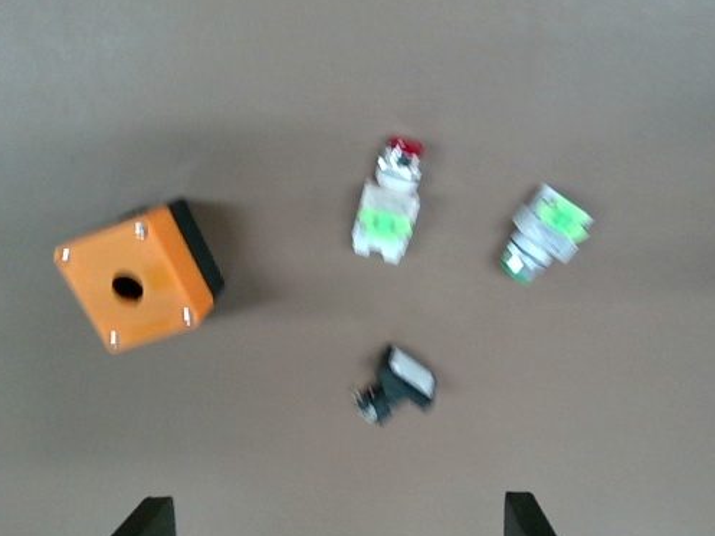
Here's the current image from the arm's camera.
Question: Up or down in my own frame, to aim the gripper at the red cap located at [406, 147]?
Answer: Move the gripper up.

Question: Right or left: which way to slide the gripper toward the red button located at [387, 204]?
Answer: Easy: right.

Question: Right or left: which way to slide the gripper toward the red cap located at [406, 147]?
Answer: Easy: right.

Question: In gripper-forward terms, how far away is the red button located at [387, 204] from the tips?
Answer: 0.222 m from the fingertips.

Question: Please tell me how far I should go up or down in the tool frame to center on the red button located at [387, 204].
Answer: You'd move 0.105 m up.

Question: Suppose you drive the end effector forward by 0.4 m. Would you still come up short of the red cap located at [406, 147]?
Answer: No.

